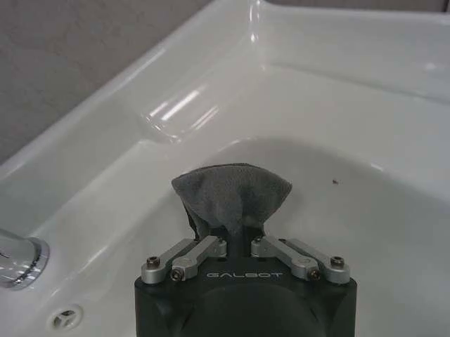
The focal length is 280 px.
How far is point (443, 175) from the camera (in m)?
0.197
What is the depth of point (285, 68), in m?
0.333
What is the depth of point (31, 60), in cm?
26.5
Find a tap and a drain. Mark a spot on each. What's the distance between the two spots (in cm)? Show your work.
Tap: pixel (24, 255), depth ≈ 26.3 cm
Drain: pixel (67, 317), depth ≈ 26.0 cm
Difference across the image ≈ 7.3 cm
Depth difference = 26.3 - 26.0 = 0.3 cm
Straight-line distance = √(difference across the image² + depth difference²) = √(7.3² + 0.3²) = 7.3 cm
